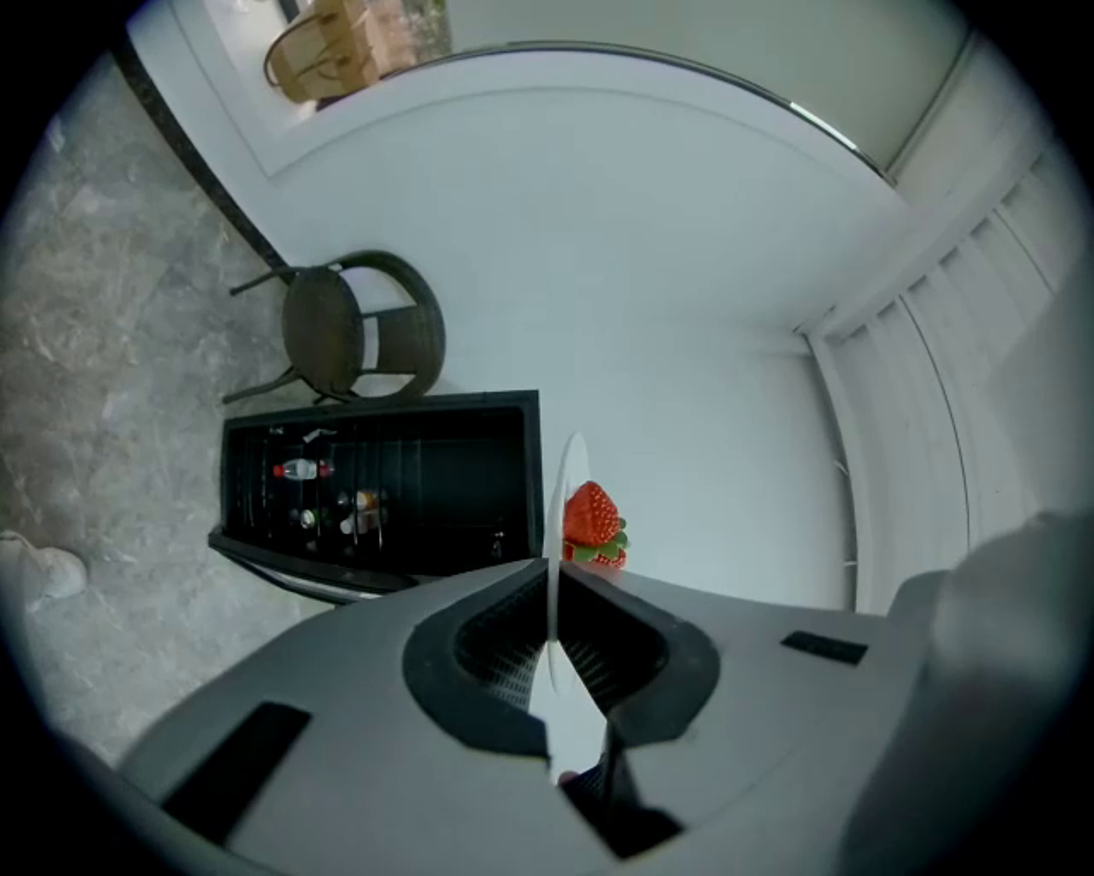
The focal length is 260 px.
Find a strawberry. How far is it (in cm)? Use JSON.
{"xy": [590, 520], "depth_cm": 13.2}
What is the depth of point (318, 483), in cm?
66.3
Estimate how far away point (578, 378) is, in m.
1.09
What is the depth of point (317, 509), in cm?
65.0
